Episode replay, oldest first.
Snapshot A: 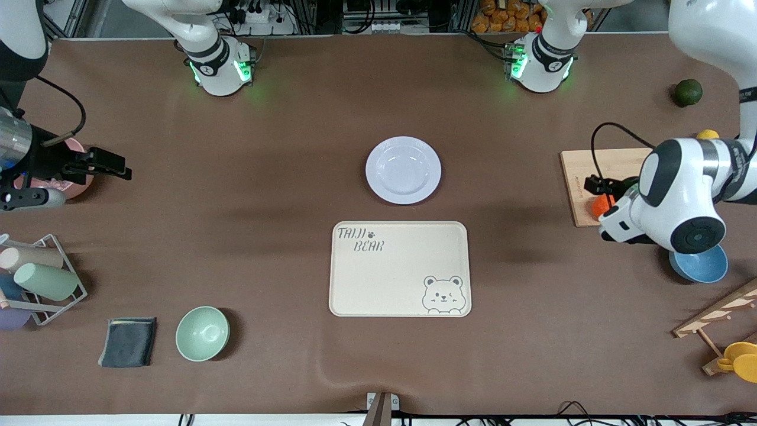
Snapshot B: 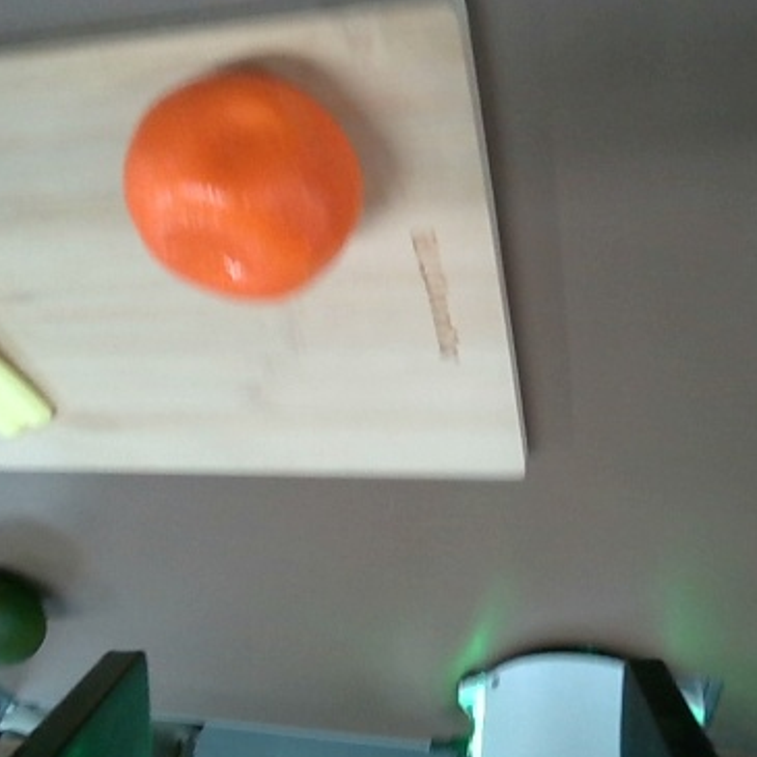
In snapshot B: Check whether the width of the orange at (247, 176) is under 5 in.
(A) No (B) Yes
(B)
